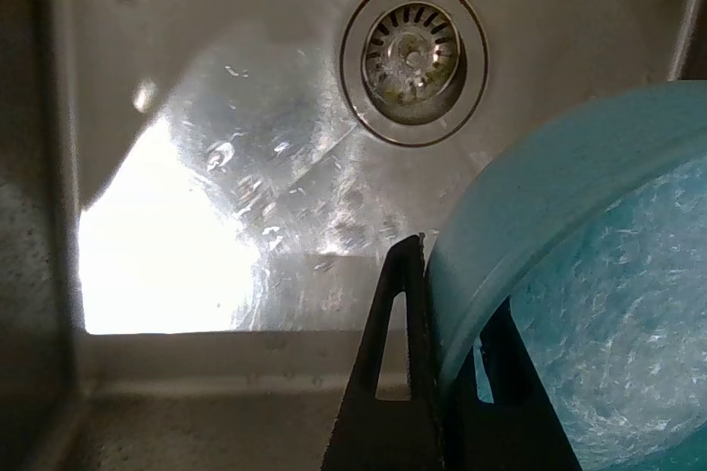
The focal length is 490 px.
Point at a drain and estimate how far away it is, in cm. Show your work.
Position in the image: (414, 68)
Edges: (341, 73), (485, 73)
Span in pixels = 485 - 341 = 144 px
Actual span ≈ 11.1 cm
Depth = focal length × actual span / span in pixels = 490 × 11.1 / 144 = 37.8 cm
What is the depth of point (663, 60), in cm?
40.4
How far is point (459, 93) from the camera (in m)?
0.373
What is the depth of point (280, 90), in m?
0.337
